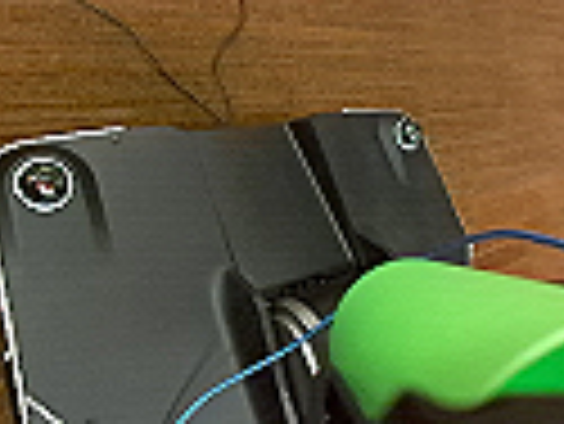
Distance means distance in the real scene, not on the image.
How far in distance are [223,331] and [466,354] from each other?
34.2 centimetres

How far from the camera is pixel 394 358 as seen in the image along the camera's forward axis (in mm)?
142

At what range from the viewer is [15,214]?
1.302 feet

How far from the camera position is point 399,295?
0.169 metres

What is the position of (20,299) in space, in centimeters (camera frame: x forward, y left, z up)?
(38.1, 24.6, -8.3)

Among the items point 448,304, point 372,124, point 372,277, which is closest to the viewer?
point 448,304

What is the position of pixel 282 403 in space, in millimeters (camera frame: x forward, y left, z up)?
(401, 0, -188)

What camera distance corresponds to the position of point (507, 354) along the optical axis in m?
0.113

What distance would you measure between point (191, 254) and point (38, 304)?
153 millimetres

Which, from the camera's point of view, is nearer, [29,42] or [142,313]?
[142,313]

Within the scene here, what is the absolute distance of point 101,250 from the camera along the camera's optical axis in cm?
42.2

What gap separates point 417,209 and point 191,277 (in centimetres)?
38.2

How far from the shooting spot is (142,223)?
446 millimetres

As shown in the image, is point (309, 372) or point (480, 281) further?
point (309, 372)

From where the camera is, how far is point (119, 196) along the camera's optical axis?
446 mm

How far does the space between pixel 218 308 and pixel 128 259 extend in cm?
10.9

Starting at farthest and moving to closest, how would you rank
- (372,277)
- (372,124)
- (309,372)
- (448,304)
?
(372,124), (309,372), (372,277), (448,304)

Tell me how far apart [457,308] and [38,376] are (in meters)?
0.380

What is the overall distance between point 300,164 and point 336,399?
19.19 inches

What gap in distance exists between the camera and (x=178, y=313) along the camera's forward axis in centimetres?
42.6

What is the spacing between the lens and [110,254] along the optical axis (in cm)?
42.4

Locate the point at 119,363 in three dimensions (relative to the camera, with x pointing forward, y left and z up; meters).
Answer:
(0.396, 0.158, -0.147)

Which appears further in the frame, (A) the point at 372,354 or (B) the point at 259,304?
(B) the point at 259,304
